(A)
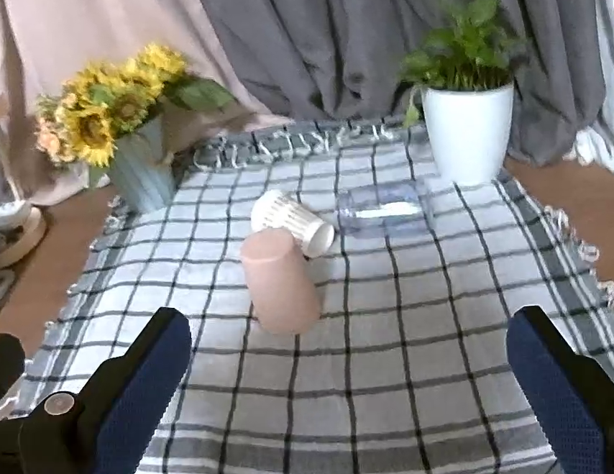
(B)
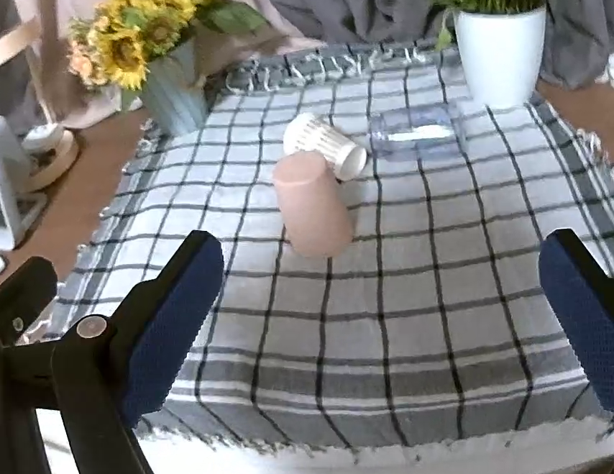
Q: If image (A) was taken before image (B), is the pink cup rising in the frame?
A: yes
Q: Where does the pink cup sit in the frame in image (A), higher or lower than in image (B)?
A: lower
